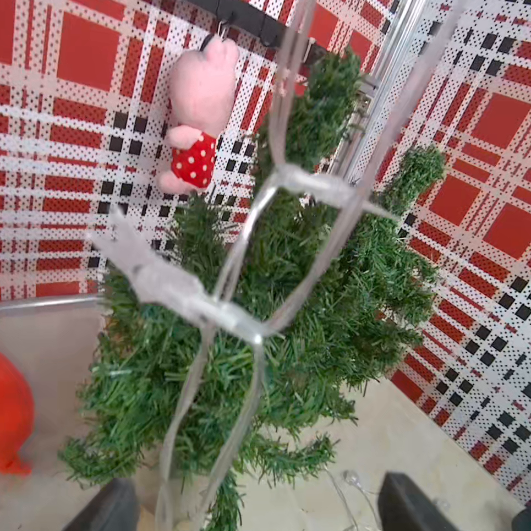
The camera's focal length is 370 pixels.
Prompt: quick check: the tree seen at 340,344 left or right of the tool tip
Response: Pretty sure it's right.

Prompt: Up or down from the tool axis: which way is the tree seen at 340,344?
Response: You'd move down.

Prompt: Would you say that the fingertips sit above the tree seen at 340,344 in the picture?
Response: No.

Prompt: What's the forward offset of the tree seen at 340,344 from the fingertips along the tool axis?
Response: Close to 11.5 in.

